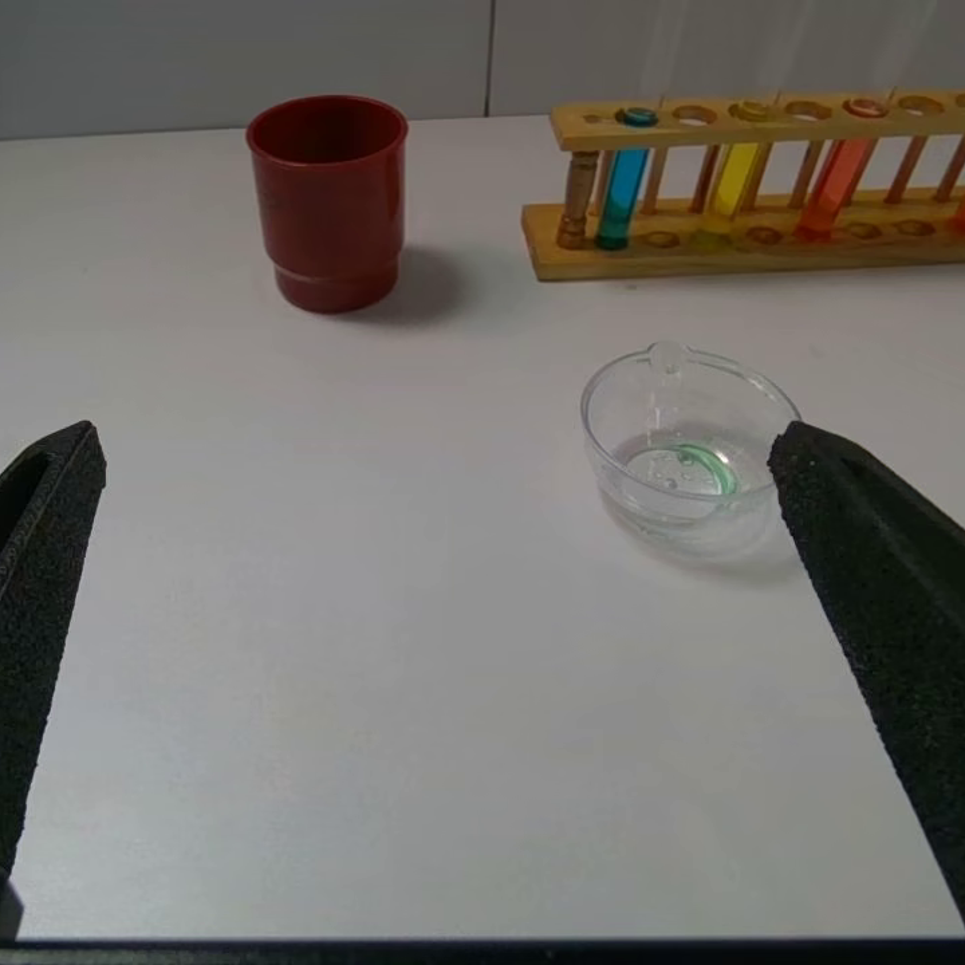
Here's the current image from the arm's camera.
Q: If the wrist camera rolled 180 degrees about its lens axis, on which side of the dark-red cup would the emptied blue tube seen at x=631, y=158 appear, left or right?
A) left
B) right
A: A
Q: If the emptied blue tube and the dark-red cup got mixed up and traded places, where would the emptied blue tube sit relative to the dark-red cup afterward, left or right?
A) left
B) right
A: A
